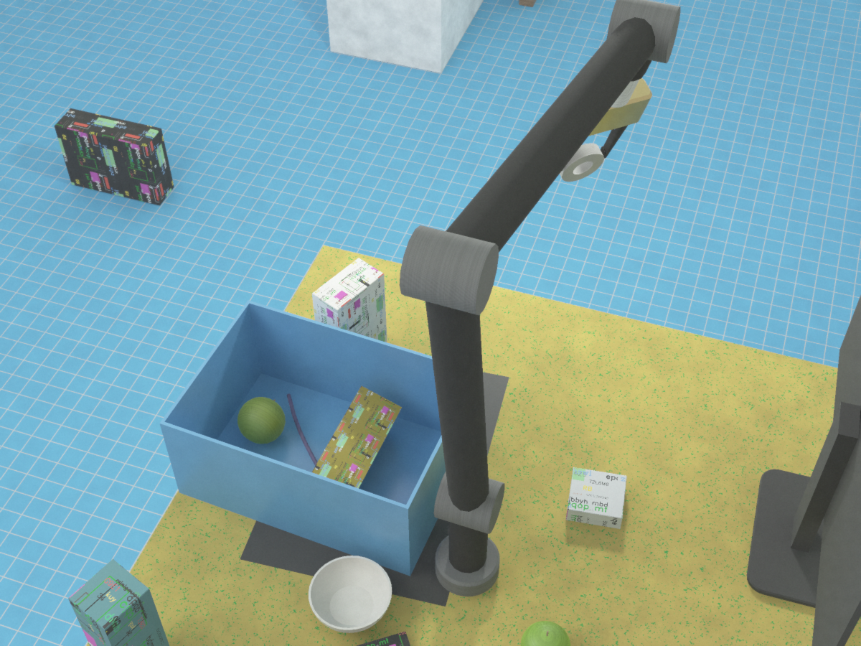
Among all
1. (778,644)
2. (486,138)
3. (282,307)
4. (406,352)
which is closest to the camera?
(778,644)

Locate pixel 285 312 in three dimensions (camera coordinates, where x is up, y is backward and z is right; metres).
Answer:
(0.016, -1.773, -0.223)

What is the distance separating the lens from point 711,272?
3.21 metres

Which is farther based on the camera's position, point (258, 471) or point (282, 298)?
point (282, 298)

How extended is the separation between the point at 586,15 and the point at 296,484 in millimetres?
2909

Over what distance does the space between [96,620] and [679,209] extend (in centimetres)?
240.1

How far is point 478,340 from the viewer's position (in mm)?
1185

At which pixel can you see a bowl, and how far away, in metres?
[350, 593], 1.629 metres

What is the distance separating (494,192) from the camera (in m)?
1.15

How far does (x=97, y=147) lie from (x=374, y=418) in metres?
1.91

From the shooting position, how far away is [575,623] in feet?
5.25

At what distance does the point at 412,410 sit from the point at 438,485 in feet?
0.62

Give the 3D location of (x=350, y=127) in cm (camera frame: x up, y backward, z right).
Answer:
(61.8, -365.7, -25.3)

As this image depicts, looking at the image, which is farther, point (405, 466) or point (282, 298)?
point (282, 298)

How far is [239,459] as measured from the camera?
1.61m

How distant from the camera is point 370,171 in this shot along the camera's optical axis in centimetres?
350.8

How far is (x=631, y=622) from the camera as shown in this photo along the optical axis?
160.2 cm

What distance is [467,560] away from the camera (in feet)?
5.22
